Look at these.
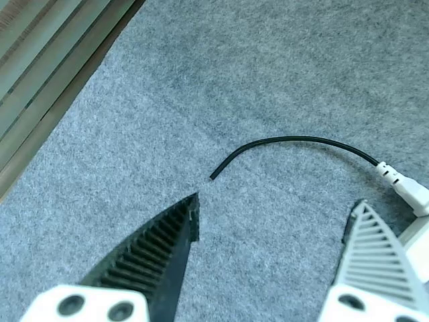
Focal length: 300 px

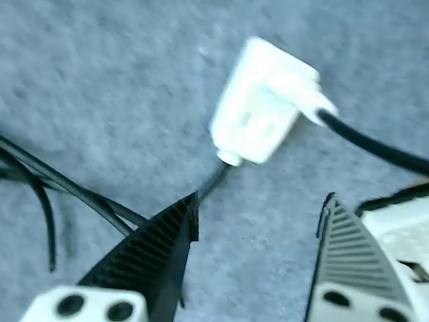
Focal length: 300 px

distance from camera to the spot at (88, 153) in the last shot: 6.1 in
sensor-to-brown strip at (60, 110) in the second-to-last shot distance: 11.4 in
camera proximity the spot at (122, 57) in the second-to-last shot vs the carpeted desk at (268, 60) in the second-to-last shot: The carpeted desk at (268, 60) in the second-to-last shot
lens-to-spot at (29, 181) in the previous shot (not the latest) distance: 11.0 in
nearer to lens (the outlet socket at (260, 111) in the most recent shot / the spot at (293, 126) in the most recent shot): The outlet socket at (260, 111) in the most recent shot
